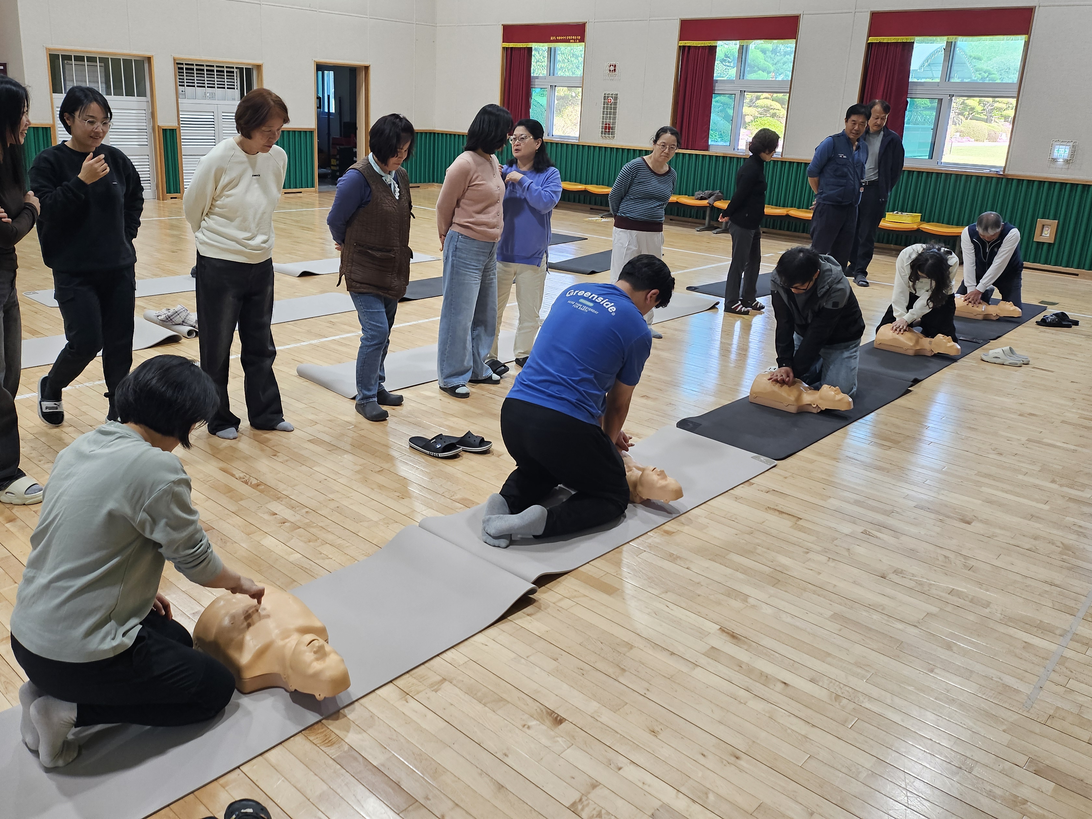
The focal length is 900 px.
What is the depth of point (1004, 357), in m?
6.332
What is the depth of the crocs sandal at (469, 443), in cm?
431.5
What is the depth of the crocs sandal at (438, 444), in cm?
428.7
